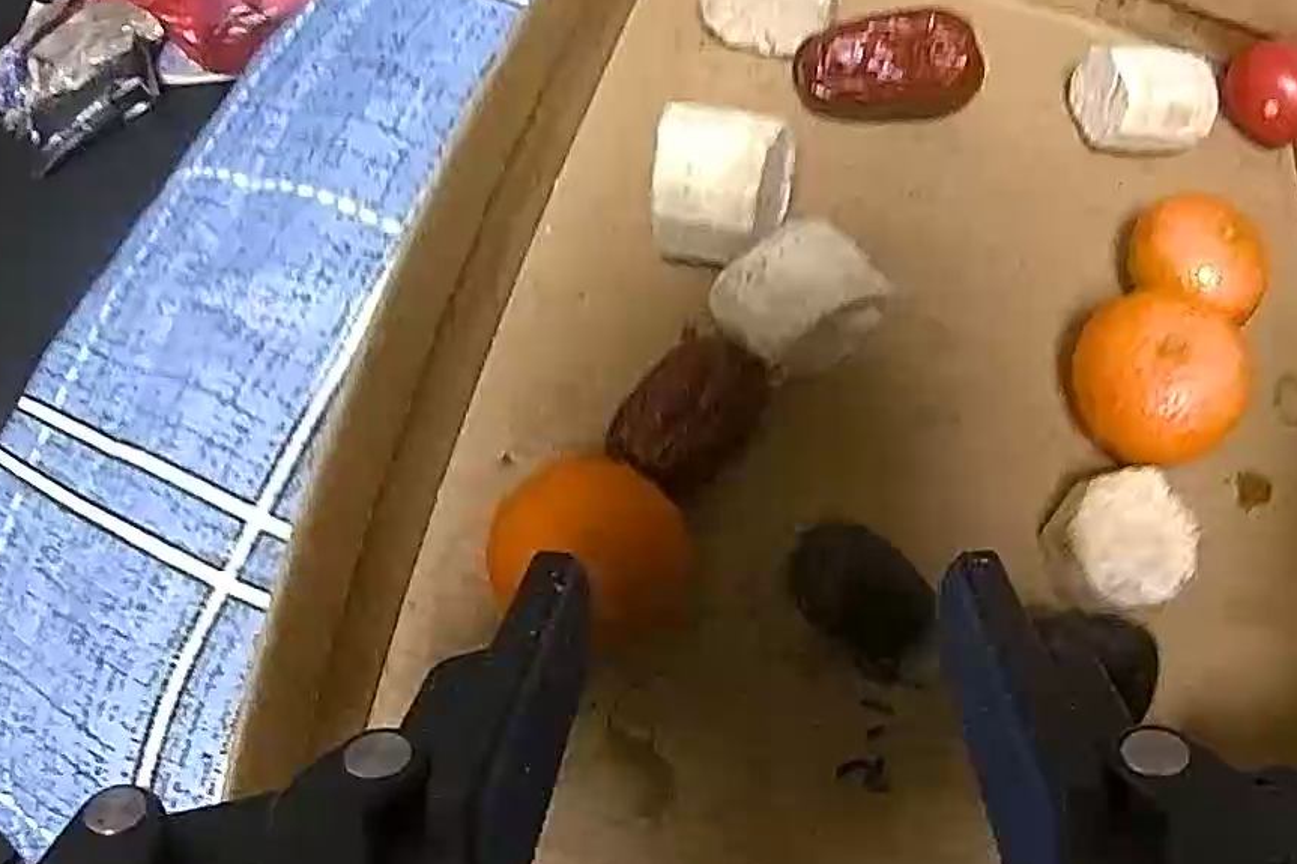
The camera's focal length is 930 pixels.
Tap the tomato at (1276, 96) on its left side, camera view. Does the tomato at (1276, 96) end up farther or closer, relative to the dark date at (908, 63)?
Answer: farther
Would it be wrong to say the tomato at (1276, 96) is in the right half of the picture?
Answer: no
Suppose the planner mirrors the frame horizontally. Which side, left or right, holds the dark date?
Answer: left
